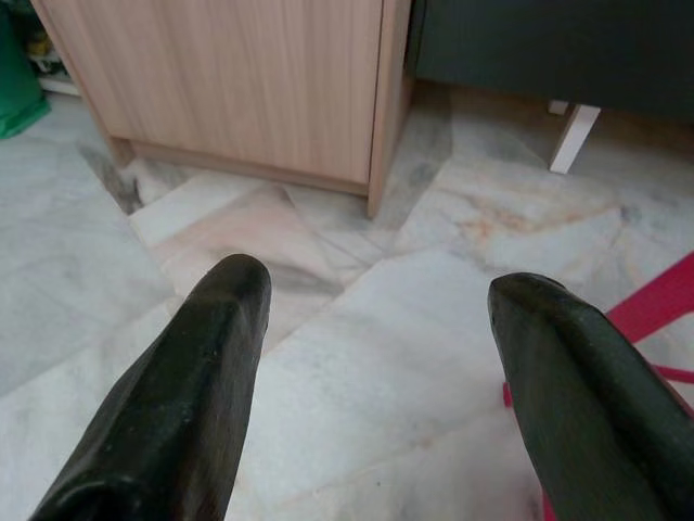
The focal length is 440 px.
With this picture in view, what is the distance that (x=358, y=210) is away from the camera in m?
0.88

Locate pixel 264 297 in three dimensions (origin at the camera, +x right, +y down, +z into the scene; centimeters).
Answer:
(-2.0, 0.8, 10.1)

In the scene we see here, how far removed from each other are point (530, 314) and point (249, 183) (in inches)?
34.89

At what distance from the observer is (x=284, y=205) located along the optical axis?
0.89 m

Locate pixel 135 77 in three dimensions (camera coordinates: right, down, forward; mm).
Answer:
(-366, -313, 744)

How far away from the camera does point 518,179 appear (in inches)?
37.46

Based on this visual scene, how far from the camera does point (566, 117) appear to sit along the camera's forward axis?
108.9cm

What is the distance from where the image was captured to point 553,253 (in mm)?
830

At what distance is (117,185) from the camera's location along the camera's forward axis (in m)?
0.91

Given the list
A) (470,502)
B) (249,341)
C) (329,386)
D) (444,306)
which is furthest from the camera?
(444,306)

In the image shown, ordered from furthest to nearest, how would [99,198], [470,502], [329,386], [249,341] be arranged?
[99,198] → [329,386] → [470,502] → [249,341]

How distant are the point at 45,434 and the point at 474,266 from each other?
720 mm

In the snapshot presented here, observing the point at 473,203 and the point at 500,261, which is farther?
the point at 473,203

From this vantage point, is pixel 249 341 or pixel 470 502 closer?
pixel 249 341

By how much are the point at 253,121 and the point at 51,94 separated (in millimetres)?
690

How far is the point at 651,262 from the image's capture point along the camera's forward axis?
0.82 metres

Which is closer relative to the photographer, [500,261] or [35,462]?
[35,462]

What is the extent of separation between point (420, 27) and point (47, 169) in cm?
80.8

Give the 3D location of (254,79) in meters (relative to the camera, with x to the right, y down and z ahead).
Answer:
(-0.151, -0.286, 0.690)

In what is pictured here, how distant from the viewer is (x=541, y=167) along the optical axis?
97.8cm

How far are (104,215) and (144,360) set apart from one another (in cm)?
91.6

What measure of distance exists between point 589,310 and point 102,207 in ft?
3.15

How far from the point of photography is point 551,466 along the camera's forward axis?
0.07m
